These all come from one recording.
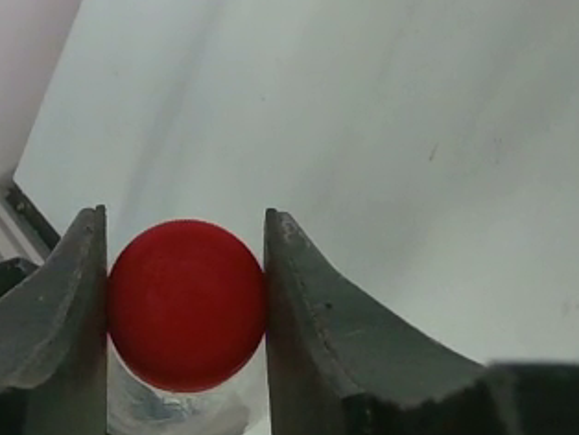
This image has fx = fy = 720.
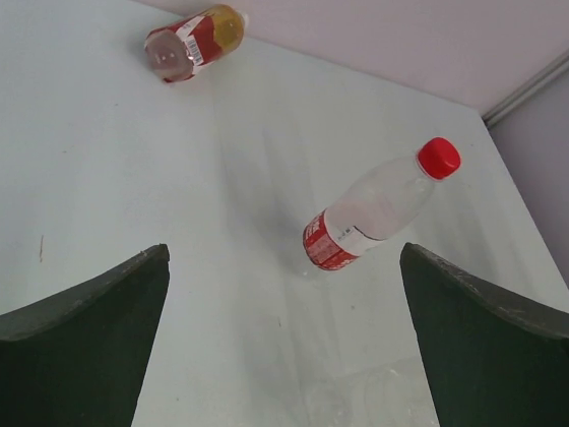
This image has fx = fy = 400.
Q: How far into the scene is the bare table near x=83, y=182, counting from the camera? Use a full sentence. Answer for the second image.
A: The bare table near x=83, y=182 is at a depth of 16.0 inches.
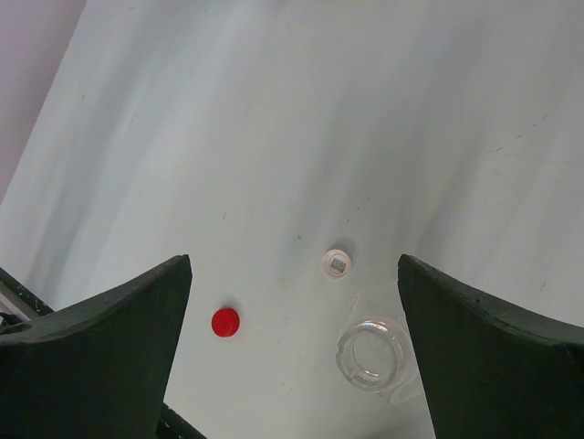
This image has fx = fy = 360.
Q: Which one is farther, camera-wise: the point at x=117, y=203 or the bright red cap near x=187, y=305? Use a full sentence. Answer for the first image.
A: Measured from the camera, the farther of the point at x=117, y=203 and the bright red cap near x=187, y=305 is the point at x=117, y=203.
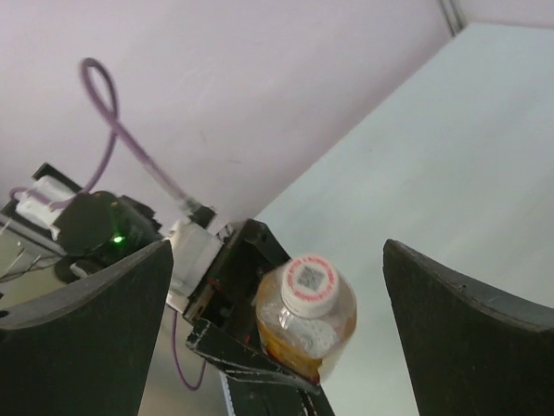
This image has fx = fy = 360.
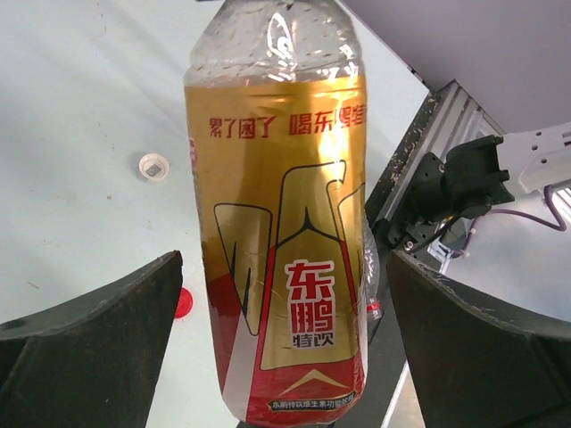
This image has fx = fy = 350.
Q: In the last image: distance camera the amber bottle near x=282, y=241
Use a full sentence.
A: The camera sees the amber bottle near x=282, y=241 at a depth of 4.3 inches.
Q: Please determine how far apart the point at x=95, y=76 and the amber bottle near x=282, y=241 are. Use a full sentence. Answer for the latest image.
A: The point at x=95, y=76 and the amber bottle near x=282, y=241 are 15.5 inches apart.
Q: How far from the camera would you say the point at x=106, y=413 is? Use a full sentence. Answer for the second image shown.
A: The point at x=106, y=413 sits 3.9 inches from the camera.
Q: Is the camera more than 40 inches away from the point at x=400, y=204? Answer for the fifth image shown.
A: No.
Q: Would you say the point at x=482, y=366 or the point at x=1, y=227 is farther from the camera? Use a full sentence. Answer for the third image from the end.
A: From the camera's viewpoint, the farther of the point at x=482, y=366 and the point at x=1, y=227 is the point at x=1, y=227.
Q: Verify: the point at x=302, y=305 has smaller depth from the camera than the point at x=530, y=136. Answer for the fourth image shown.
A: Yes.
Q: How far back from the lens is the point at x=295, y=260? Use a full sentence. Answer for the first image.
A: The point at x=295, y=260 sits 4.4 inches from the camera.
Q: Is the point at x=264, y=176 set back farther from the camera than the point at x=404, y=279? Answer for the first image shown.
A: Yes.
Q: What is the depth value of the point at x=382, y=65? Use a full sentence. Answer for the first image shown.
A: The point at x=382, y=65 is at a depth of 18.5 inches.
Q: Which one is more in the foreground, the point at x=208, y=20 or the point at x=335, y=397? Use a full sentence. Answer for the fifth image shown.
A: Looking at the point at x=208, y=20 and the point at x=335, y=397, what sits nearer the lens is the point at x=335, y=397.
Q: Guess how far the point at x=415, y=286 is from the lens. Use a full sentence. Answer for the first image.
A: Measured from the camera, the point at x=415, y=286 is 17.2 inches away.
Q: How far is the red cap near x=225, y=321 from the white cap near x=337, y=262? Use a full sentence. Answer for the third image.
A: In the real scene, the red cap near x=225, y=321 and the white cap near x=337, y=262 are separated by 5.7 inches, point to point.
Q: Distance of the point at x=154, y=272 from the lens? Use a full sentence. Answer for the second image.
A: The distance between the camera and the point at x=154, y=272 comes out to 5.3 inches.
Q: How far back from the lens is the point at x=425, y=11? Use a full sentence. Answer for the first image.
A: The distance between the camera and the point at x=425, y=11 comes out to 17.9 inches.
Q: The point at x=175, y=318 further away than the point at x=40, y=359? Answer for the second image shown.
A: Yes.
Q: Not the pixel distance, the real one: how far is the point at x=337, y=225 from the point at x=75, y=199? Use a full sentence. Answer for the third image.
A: The segment joining the point at x=337, y=225 and the point at x=75, y=199 has a length of 17.3 inches.
